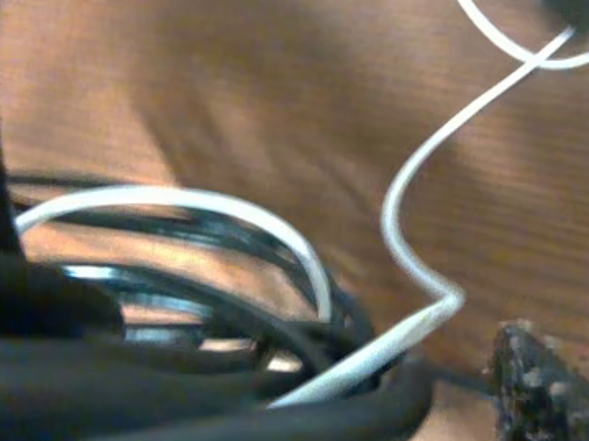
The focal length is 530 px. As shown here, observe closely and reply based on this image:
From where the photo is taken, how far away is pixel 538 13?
0.193 m

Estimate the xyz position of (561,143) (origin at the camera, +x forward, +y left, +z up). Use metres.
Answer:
(0.179, -0.094, 0.027)

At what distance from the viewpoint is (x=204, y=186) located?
0.206 metres

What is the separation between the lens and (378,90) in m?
0.200

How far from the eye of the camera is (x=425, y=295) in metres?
0.176

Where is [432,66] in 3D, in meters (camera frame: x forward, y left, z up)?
(0.197, -0.053, 0.059)

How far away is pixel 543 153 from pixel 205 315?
5.15 inches

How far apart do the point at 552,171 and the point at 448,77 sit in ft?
0.169

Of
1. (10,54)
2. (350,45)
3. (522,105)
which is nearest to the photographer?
(522,105)

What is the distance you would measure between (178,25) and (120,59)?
1.12 inches

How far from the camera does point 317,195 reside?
0.638 ft

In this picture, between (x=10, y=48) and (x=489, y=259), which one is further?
(x=10, y=48)

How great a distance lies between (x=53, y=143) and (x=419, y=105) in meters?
0.150

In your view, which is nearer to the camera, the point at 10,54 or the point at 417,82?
the point at 417,82

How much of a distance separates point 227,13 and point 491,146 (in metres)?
0.123

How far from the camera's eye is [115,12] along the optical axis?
0.238 meters

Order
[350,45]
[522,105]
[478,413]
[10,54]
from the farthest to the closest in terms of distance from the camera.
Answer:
[10,54] → [350,45] → [522,105] → [478,413]

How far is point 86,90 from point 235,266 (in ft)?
0.339

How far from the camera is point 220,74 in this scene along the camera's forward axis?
0.217 meters

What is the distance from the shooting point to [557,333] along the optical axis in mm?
164

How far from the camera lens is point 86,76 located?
0.232 metres

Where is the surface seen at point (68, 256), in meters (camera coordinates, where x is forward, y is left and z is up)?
(0.212, 0.086, -0.013)

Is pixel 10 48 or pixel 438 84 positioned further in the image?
pixel 10 48
